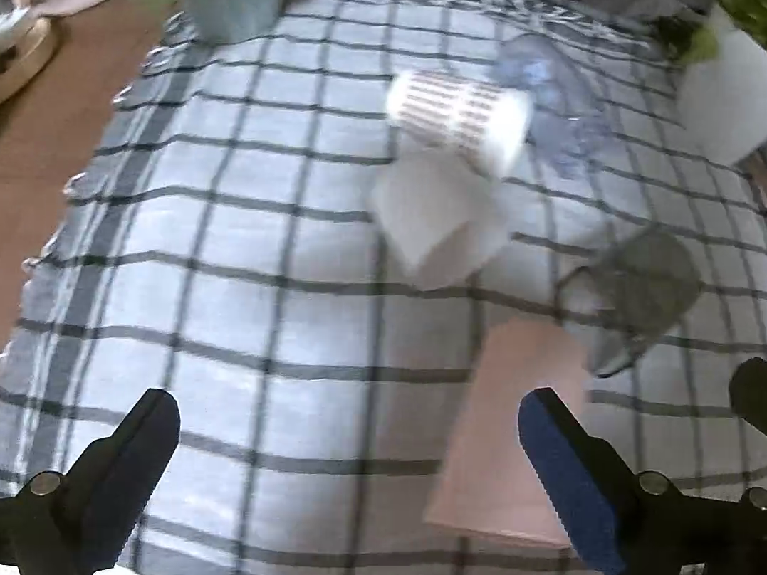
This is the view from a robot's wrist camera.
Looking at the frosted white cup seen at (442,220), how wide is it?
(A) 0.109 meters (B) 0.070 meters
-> B
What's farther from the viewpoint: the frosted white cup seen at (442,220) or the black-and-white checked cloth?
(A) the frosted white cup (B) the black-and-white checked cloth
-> B
